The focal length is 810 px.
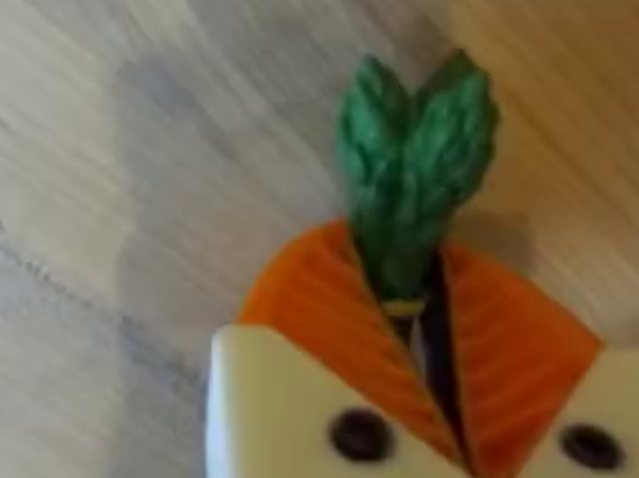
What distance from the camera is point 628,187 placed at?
21.1 centimetres

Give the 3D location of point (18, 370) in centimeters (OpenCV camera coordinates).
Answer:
(-7.7, 3.4, 19.8)

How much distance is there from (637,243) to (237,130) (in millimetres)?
104

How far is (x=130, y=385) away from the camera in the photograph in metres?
0.20

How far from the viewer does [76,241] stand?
19.3 centimetres

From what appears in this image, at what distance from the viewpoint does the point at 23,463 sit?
20.5 centimetres

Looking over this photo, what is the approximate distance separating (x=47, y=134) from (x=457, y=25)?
9.7 cm

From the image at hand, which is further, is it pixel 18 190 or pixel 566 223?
pixel 566 223

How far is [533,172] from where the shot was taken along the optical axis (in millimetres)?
205

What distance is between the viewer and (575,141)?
205mm

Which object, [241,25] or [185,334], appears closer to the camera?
[241,25]

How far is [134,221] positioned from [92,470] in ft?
0.23

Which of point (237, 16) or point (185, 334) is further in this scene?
point (185, 334)

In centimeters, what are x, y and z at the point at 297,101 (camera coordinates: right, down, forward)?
(-0.6, -3.2, 18.9)

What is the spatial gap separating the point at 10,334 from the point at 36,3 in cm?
8.1

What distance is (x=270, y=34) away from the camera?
0.18m

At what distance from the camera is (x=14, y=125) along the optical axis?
18.3 centimetres

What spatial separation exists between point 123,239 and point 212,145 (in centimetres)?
3.2

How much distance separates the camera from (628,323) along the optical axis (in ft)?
0.74

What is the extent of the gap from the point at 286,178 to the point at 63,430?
3.47 inches

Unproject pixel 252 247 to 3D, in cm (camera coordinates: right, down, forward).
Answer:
(-1.7, 0.2, 19.8)
